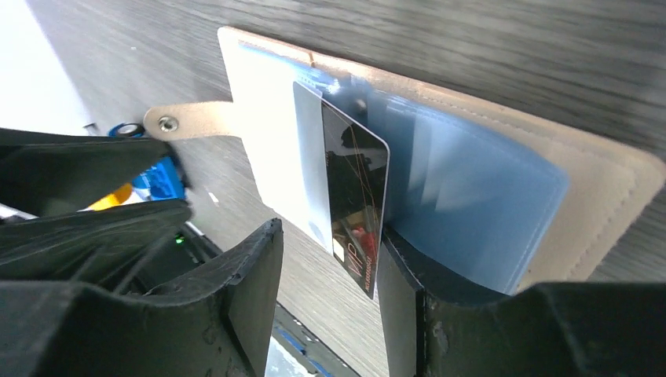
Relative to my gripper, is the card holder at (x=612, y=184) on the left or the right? right
